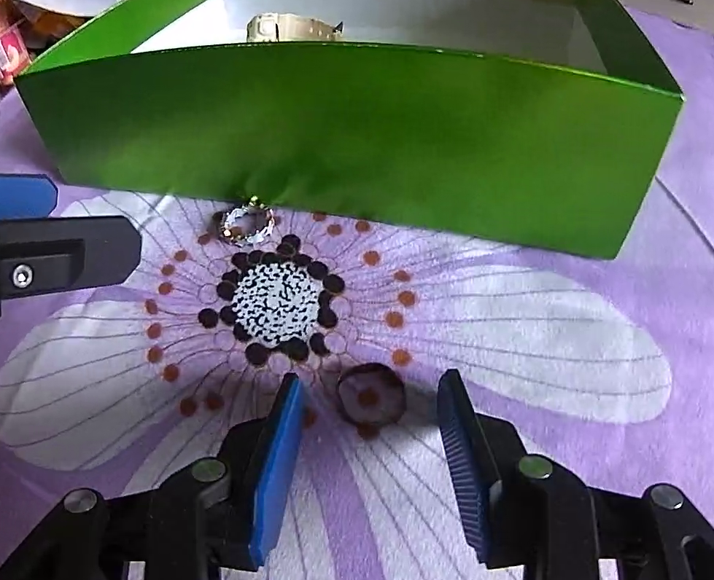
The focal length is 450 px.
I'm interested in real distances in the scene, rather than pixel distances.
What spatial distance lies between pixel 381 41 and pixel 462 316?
226mm

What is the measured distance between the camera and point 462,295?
15.0 cm

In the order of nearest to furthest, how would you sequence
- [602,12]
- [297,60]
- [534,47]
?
[297,60]
[602,12]
[534,47]

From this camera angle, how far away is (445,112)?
124 millimetres

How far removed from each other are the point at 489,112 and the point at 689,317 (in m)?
0.108

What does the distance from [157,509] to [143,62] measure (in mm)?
144

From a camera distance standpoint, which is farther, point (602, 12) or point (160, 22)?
point (160, 22)

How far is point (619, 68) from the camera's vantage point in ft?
0.491

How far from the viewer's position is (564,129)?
0.115 metres

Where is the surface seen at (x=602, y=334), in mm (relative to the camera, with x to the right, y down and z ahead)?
(83, 16, 136)

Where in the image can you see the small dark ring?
(372, 395)

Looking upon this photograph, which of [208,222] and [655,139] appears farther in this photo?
[208,222]

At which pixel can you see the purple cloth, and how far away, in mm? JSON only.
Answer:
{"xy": [709, 307], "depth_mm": 136}

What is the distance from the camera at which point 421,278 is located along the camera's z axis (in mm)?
155

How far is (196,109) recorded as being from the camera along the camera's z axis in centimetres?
14.7

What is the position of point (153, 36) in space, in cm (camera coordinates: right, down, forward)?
(-13.7, -16.5, 24.0)

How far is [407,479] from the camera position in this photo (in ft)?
0.378

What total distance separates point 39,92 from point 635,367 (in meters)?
0.270

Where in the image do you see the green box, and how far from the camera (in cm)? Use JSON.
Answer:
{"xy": [352, 132], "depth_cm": 14.0}

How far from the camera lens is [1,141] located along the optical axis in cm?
25.8
